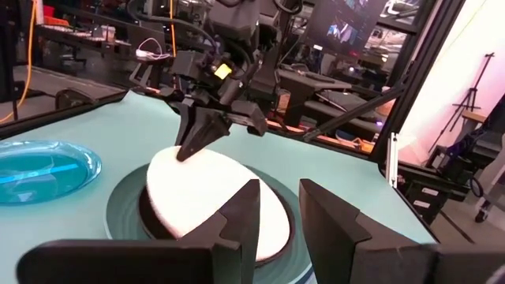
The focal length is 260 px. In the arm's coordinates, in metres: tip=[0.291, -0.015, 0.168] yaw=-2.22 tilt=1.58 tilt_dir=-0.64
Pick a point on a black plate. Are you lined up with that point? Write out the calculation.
Black plate: at (146, 214)
Going straight down, the gripper lands: below the image
Offset right in the image ≈ -0.093 m
Offset up in the image ≈ 0.136 m
Image right, in the arm's axes = (cos(yaw), sin(yaw)) = (cos(-2.22), sin(-2.22)) = (-0.605, -0.797)
Image up, in the arm's axes = (-sin(yaw), cos(yaw)) = (0.797, -0.605)
Move = offset right × image right + offset up × image up = -0.093 × (-0.605, -0.797) + 0.136 × (0.797, -0.605) = (0.165, -0.008) m
Target = tip + move = (0.291, -0.015) + (0.165, -0.008) = (0.456, -0.023) m
Distance to move = √(0.165² + (-0.008)²) = 0.165 m
Lined up (within 0.02 m)? 0.165 ≥ 0.02, so no
